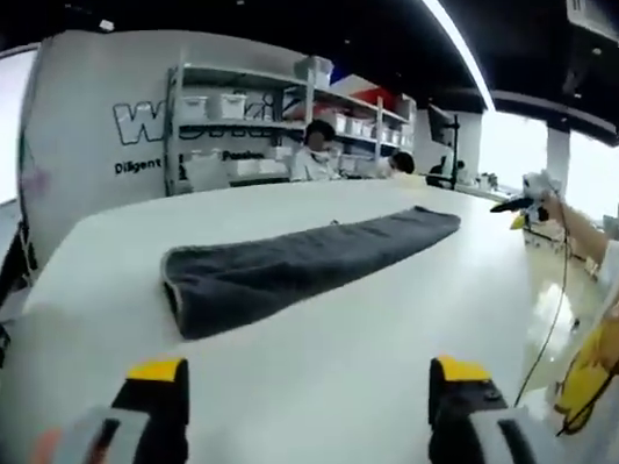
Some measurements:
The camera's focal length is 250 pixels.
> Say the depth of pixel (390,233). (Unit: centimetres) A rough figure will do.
about 48 centimetres
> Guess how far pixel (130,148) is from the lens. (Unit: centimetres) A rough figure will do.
about 199 centimetres
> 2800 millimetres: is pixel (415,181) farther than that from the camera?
no
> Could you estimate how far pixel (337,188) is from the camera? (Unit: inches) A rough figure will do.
about 50 inches
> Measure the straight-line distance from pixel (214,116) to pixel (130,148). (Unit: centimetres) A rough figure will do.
about 100 centimetres
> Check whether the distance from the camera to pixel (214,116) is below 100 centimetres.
no
